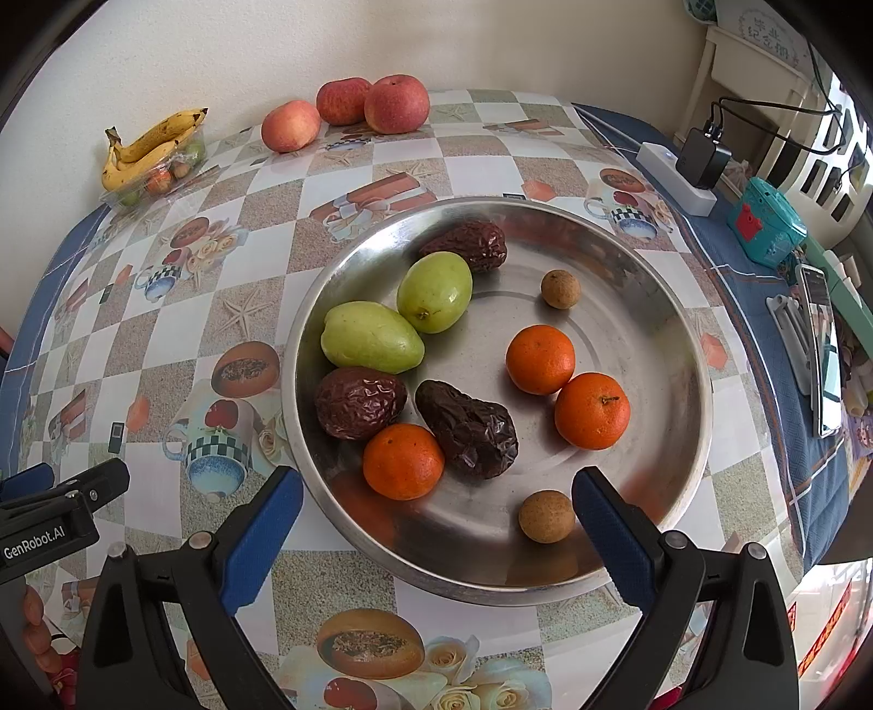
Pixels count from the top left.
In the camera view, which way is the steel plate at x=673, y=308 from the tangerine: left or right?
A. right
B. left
A
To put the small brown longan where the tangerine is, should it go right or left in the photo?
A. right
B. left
B
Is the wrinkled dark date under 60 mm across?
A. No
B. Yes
B
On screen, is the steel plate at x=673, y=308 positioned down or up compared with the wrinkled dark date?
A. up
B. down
A
